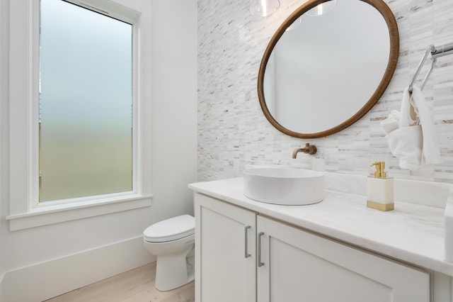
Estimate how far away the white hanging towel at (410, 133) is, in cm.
61.4
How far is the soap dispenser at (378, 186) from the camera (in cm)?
72.8
